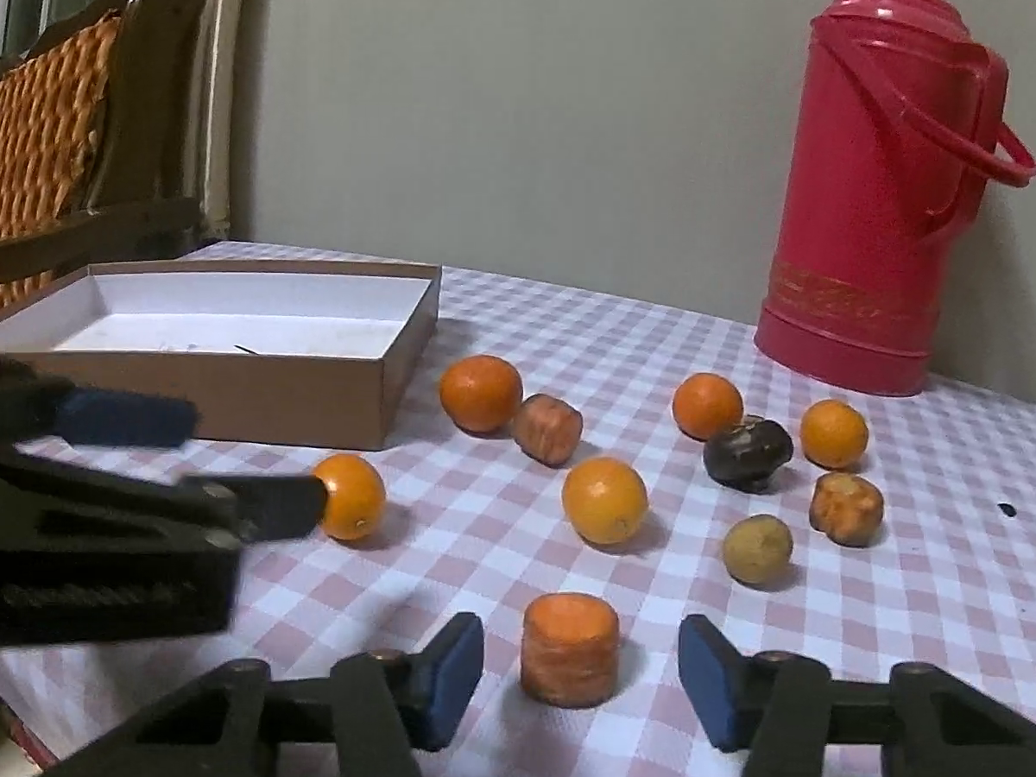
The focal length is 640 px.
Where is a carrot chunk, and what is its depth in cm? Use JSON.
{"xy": [571, 647], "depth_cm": 16.4}
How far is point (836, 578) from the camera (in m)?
0.241
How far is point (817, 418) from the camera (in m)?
0.324
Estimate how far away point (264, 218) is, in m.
0.740
